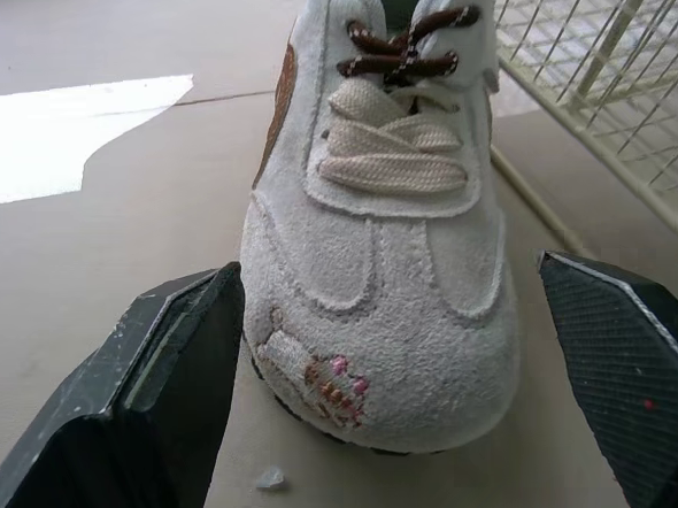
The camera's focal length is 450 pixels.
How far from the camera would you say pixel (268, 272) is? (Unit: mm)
117 mm, roughly.
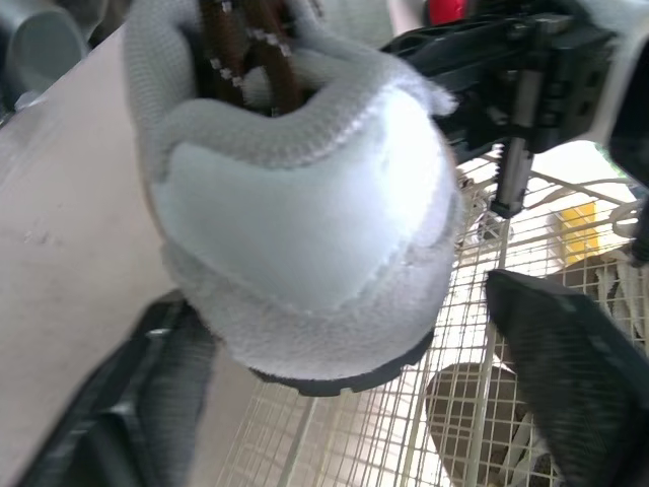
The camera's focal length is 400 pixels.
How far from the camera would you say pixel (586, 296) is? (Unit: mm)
74 mm, roughly.
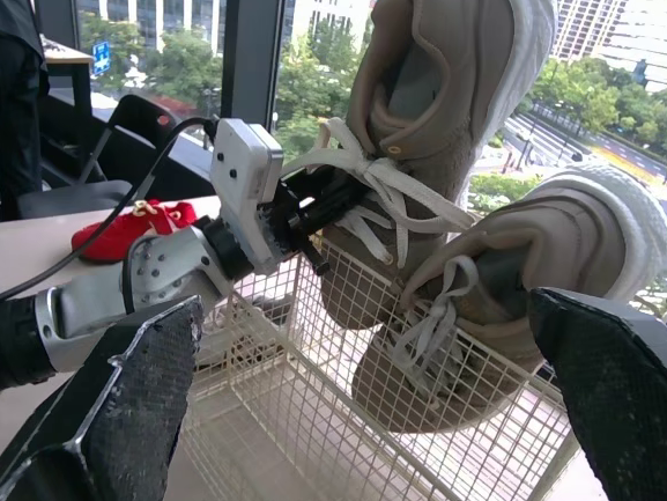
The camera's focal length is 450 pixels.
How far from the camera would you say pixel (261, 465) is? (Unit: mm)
376 mm, roughly.
